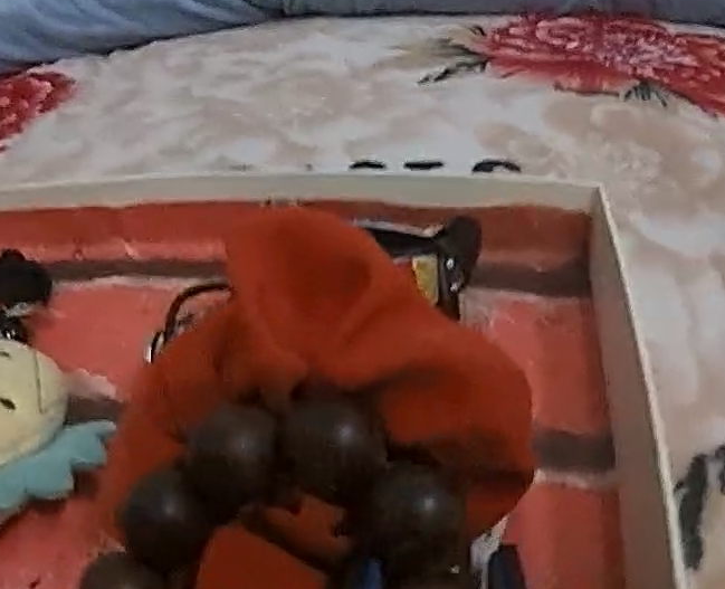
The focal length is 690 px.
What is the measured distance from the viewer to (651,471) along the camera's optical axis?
137 millimetres

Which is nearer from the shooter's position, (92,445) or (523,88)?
(92,445)

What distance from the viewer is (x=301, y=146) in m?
0.35

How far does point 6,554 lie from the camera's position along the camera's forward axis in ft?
0.54

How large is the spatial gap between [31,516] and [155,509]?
0.283 ft

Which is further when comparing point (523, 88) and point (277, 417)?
point (523, 88)

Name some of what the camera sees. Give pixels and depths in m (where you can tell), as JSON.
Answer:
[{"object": "dark brown wooden bead bracelet", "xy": [216, 450]}, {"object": "rust-orange fabric scrunchie", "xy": [351, 335], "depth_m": 0.117}]

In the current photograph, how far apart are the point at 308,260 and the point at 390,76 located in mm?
357

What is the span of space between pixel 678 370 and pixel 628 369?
0.139ft

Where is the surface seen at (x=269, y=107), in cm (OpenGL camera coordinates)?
(-5.8, 11.5, -41.1)

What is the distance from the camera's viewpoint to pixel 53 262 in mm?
285

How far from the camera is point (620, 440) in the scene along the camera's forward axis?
6.62 inches

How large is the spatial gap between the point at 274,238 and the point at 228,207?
157 mm

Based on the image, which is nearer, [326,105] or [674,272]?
[674,272]

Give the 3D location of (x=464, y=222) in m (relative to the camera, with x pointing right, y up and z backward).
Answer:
(0.034, 0.025, -0.234)

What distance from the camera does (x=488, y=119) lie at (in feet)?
1.18

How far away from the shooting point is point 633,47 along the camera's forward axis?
0.49m

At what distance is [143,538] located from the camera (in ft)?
0.37
